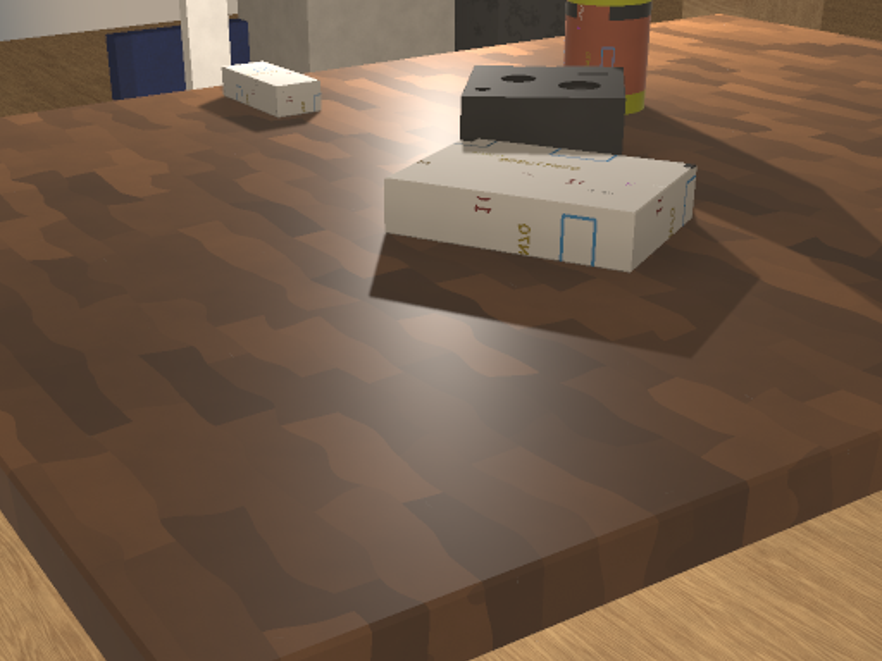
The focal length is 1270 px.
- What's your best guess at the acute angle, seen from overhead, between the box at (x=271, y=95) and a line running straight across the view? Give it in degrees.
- 56 degrees
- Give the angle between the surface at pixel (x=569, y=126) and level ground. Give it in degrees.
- 90 degrees
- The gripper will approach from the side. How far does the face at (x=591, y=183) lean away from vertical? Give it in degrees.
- 90 degrees
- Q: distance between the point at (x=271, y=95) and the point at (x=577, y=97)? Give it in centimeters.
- 29.0 cm
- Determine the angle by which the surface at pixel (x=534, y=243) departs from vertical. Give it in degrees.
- 0 degrees
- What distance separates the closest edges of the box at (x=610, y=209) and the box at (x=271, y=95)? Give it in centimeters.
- 24.0 cm
